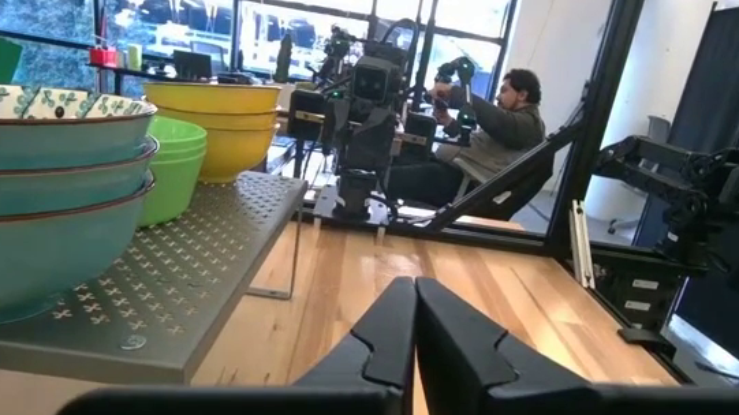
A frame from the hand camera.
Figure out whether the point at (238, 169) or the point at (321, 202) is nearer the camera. point at (238, 169)
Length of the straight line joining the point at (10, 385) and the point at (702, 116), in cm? 335.5
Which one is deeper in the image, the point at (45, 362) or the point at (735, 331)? point at (735, 331)
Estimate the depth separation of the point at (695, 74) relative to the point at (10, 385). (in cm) 248.0
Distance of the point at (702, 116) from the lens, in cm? 266.6
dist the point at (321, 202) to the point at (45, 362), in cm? 62.3
